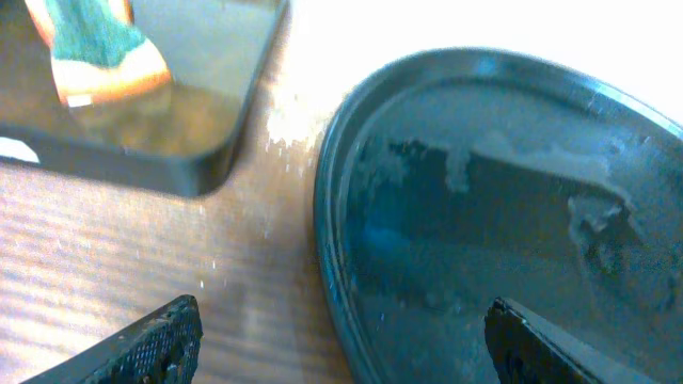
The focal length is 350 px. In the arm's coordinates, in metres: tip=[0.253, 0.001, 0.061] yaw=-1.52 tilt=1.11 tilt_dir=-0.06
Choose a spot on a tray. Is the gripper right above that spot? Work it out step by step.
Tray: pixel (448, 256)
Where the gripper would land: (305, 362)
Gap right in the picture ≈ 0.076 m
Gap up in the picture ≈ 0.057 m
Picture right, in the arm's axes = (cos(yaw), sin(yaw)) = (cos(-1.52), sin(-1.52)) = (0.051, -0.999)
Picture up, in the arm's axes = (-sin(yaw), cos(yaw)) = (0.999, 0.051)
Move = gap right × picture right + gap up × picture up = 0.076 × (0.051, -0.999) + 0.057 × (0.999, 0.051) = (0.061, -0.073) m
Goal = tip + move = (0.253, 0.001) + (0.061, -0.073) = (0.314, -0.072) m
Distance to move = √(0.061² + (-0.073)²) = 0.095 m
Lined up (within 0.02 m)? 0.095 ≥ 0.02, so no
